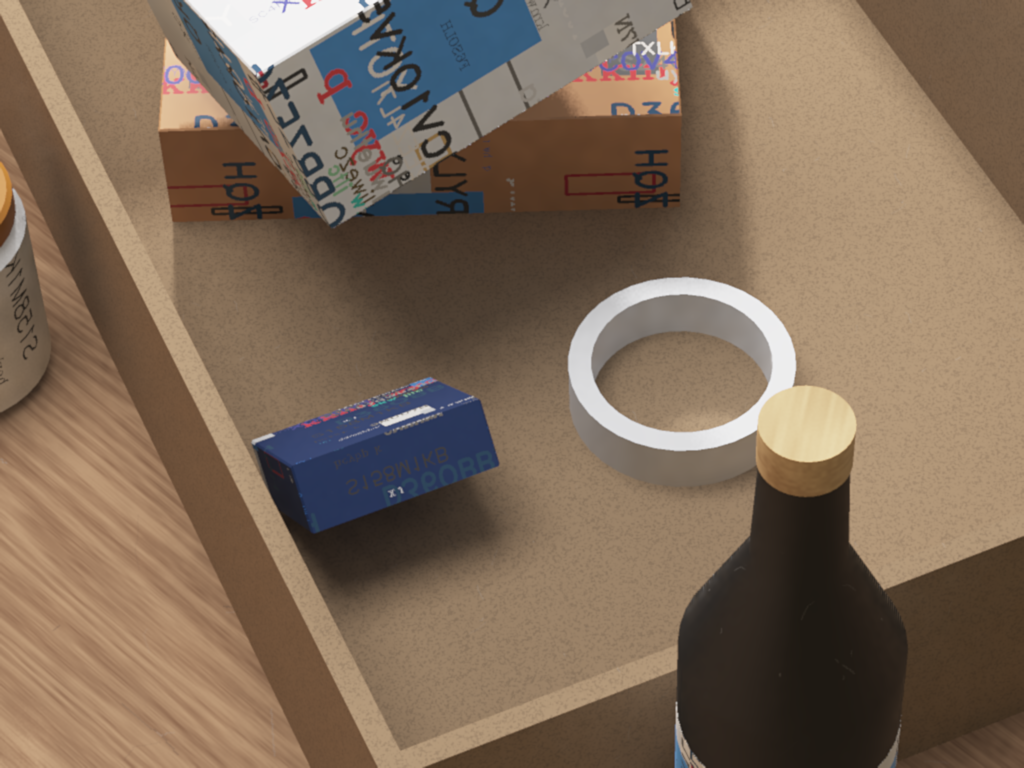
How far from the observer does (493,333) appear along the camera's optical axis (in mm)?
1432

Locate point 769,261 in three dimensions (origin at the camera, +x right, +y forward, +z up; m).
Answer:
(0.113, 1.454, 0.054)

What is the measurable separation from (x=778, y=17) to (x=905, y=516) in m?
0.298

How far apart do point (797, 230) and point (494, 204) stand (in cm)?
13.4

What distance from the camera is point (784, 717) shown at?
3.513 ft

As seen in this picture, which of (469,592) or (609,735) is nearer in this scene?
(609,735)

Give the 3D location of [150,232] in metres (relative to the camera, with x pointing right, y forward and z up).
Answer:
(-0.160, 1.475, 0.067)

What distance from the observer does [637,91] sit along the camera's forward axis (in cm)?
144.1

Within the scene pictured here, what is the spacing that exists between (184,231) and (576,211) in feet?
0.572

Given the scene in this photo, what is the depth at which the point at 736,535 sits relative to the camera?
1358mm

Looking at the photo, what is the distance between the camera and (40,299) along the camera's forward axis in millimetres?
1403

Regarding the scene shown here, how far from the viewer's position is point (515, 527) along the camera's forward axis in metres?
1.364

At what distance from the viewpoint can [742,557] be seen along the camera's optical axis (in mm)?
1063

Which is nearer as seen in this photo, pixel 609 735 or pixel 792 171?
pixel 609 735

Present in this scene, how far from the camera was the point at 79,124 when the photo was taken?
1.355 m

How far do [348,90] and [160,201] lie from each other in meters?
0.227

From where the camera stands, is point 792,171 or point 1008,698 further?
point 792,171

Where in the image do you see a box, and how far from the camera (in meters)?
(375, 453), 1.310 meters
